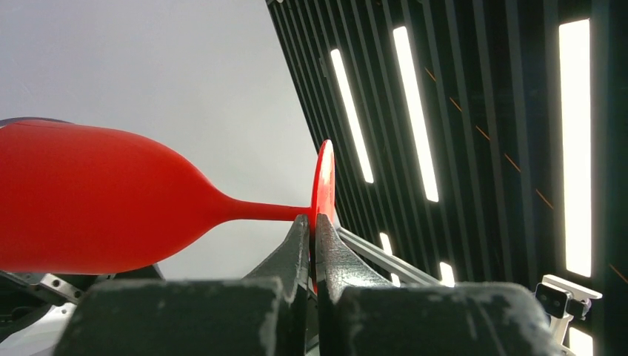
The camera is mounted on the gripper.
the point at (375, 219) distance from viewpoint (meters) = 3.06
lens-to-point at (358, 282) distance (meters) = 0.07
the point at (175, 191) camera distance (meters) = 0.16
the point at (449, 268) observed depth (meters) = 2.40
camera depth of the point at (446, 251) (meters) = 2.34
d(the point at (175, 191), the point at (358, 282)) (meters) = 0.12
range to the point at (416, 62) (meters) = 1.87
